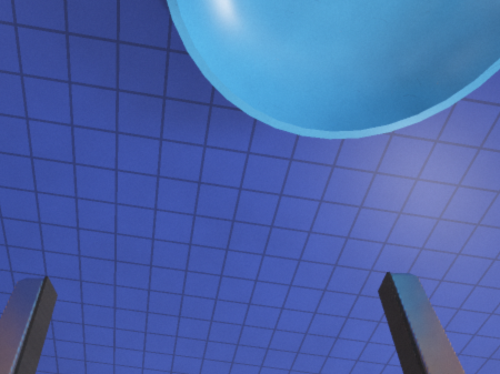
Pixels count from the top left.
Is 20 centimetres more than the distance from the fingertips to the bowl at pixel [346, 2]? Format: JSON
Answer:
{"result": true}
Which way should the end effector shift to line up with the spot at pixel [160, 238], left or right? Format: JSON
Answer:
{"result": "left"}
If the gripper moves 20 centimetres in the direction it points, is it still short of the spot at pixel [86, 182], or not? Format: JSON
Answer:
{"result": false}
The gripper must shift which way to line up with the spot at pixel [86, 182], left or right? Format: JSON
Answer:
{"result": "left"}
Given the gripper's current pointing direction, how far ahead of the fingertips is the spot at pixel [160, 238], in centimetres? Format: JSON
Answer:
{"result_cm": 7.5}
